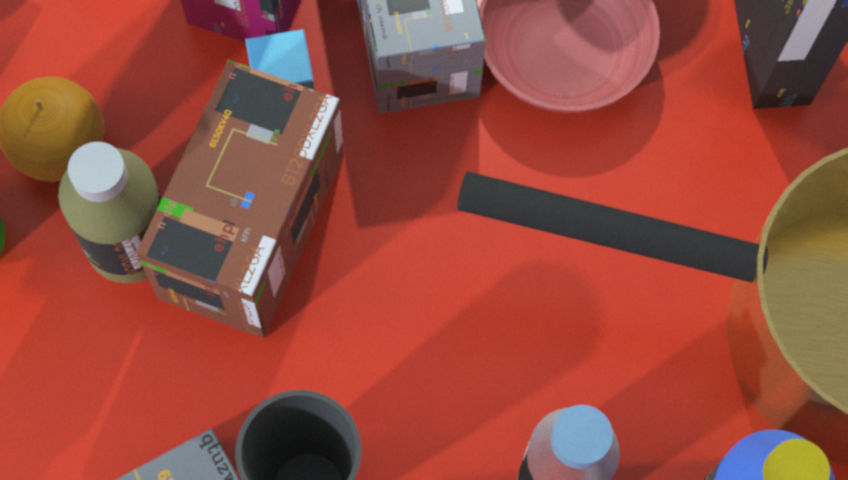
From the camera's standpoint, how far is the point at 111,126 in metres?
0.97

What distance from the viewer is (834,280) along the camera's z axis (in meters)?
0.94

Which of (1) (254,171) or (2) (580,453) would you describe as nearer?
(2) (580,453)

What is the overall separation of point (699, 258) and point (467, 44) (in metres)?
0.19

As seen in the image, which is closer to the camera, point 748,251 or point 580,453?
point 580,453

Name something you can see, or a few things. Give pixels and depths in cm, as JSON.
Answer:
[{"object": "bowl", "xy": [570, 49], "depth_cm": 99.0}]

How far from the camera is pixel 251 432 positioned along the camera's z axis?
0.81 m

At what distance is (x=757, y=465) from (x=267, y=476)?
273mm

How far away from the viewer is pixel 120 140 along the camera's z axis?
0.97 m

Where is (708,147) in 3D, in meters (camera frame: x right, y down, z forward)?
(0.179, -0.058, 0.972)

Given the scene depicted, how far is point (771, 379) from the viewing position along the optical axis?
0.86 m

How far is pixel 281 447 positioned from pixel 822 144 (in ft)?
1.28

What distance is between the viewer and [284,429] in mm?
848

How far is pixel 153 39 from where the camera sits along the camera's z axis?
99.2 cm

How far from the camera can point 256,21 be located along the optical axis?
0.96 metres

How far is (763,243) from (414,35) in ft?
0.77

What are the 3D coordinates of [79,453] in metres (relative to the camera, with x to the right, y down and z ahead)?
(-0.200, 0.124, 0.897)

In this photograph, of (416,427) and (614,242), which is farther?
(416,427)
